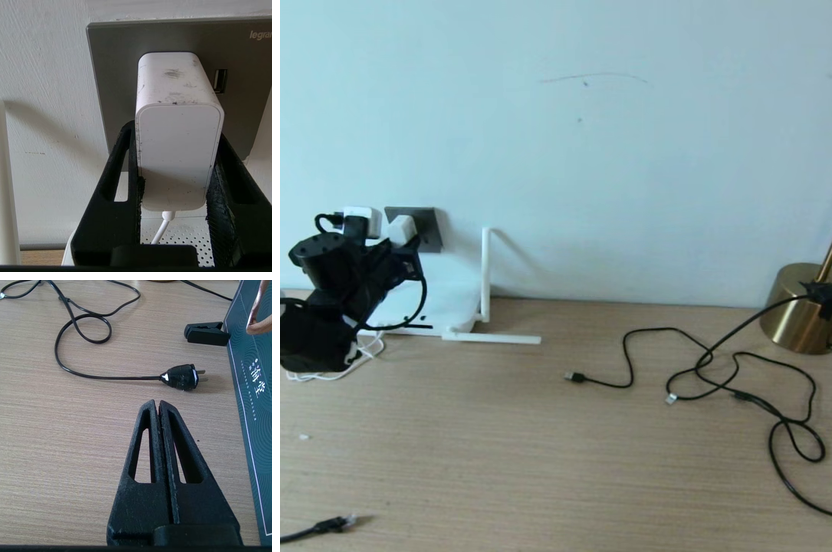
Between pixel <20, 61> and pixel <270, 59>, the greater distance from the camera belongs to pixel <20, 61>.
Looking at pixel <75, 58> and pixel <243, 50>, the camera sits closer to pixel <243, 50>.
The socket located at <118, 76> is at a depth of 11.4 cm.
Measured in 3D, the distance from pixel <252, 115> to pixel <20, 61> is 12.4 cm.
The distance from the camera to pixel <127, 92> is 11.8 cm.
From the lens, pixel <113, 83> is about 11.6 cm away.
